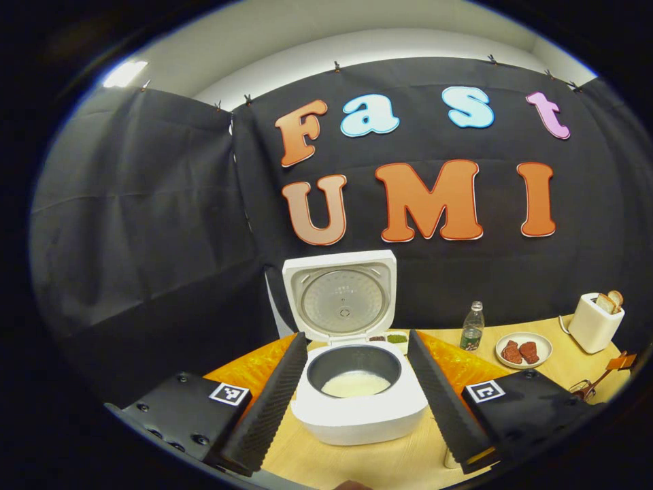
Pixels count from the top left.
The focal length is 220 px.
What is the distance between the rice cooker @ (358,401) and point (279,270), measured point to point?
90.3 centimetres.
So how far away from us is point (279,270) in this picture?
110.6 centimetres.
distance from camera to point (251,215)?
108.3 centimetres.
